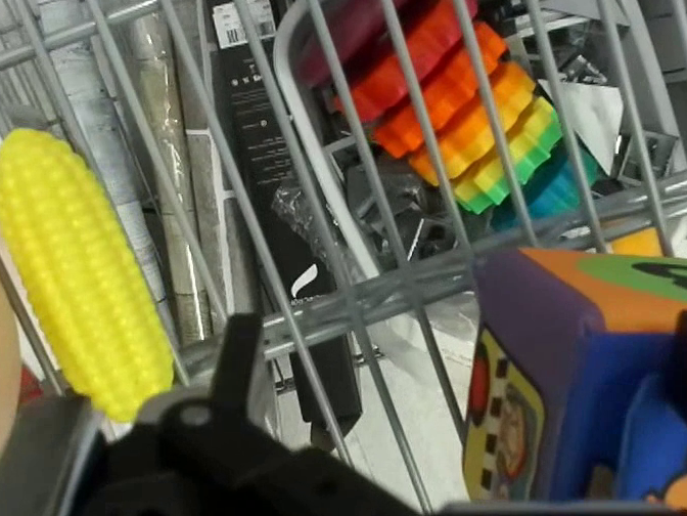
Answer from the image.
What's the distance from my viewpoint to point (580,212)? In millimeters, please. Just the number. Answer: 241
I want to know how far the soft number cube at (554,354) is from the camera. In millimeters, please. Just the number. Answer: 174
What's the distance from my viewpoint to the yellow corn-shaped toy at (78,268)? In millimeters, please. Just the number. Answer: 208
